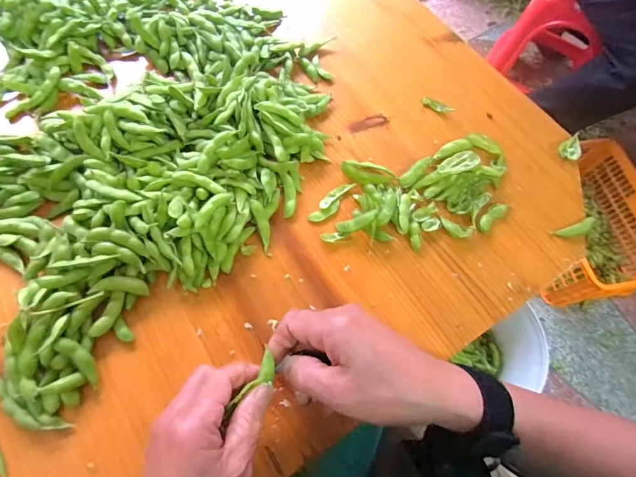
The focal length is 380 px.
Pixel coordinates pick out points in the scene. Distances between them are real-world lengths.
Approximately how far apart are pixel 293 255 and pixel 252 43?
293mm

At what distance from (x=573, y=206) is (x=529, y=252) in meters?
0.084

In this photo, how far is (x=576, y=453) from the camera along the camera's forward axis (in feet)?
0.874

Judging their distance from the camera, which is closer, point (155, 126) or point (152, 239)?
point (152, 239)

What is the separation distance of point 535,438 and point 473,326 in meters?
0.119

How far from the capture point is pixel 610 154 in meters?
1.266

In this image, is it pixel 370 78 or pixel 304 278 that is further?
pixel 370 78

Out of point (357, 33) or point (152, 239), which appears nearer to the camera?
point (152, 239)

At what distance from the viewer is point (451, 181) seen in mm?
420

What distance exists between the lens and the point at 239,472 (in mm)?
235

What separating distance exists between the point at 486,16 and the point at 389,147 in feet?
6.135

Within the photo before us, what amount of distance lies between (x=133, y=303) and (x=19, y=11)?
0.417 metres

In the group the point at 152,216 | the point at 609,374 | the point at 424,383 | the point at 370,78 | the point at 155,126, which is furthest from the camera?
the point at 609,374

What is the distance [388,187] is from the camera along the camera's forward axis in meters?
0.419

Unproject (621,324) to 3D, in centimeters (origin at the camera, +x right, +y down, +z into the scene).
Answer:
(91.3, 25.4, 123.4)

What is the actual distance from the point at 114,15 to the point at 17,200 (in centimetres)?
27.9

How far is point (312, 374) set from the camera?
26.9 centimetres

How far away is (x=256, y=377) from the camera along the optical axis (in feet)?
0.946

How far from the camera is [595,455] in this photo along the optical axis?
268 mm

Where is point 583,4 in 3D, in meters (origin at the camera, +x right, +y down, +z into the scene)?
(0.806, -0.719, 1.177)

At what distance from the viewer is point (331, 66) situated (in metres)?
0.492

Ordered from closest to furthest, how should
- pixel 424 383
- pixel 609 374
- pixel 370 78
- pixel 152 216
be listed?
pixel 424 383, pixel 152 216, pixel 370 78, pixel 609 374

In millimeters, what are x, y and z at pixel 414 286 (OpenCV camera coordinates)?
(93, 46, 384)
